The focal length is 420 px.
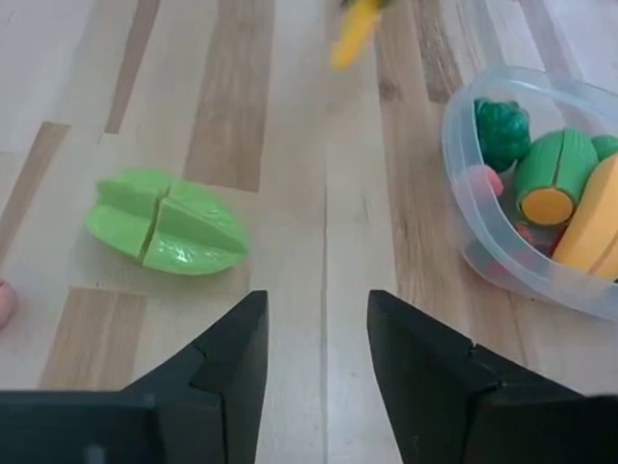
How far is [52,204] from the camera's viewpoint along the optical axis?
217 millimetres

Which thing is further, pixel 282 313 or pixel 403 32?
pixel 403 32

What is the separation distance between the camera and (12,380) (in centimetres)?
17.5

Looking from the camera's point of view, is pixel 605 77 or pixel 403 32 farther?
pixel 605 77

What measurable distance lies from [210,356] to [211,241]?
5.38 inches

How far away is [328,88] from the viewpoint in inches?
12.60

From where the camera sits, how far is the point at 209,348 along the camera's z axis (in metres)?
0.071

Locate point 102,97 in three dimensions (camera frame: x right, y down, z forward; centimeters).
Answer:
(-13.3, -8.6, 25.9)

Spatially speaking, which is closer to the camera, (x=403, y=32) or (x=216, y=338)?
(x=216, y=338)

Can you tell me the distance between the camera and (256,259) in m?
0.236

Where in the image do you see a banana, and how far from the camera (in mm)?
(610, 215), 234 mm

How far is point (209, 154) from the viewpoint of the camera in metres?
0.261

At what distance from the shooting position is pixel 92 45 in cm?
27.7

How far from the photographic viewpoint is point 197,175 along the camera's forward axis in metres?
0.251

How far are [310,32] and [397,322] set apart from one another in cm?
31.8

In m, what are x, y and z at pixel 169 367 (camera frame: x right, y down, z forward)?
(-0.022, 0.021, 0.064)

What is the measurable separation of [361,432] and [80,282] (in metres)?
0.158

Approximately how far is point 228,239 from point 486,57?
1.064 ft
